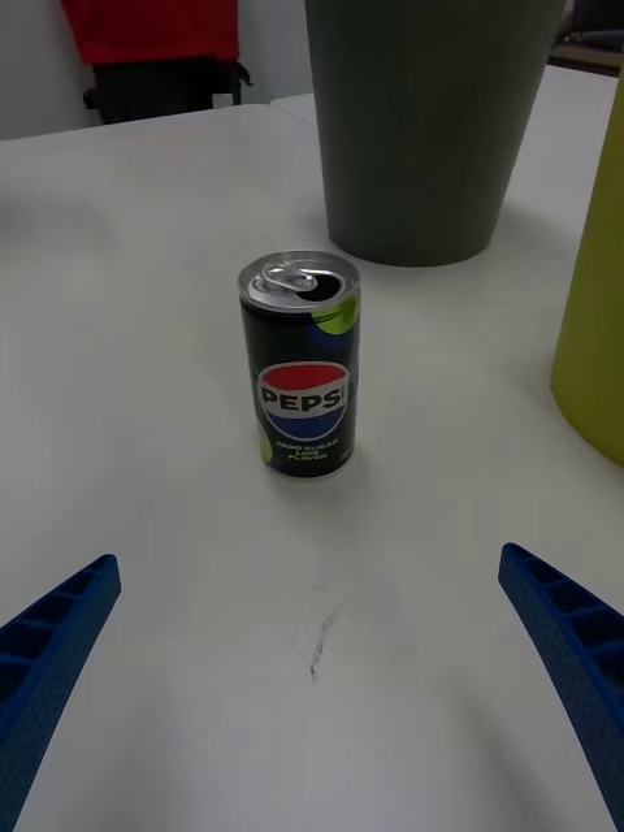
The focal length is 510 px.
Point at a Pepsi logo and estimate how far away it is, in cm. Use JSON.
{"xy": [298, 399], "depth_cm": 23.1}
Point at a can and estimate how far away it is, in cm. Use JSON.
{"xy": [302, 328], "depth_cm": 20.7}
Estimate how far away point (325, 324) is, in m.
0.209
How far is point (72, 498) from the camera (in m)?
0.257
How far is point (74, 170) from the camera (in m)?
0.652
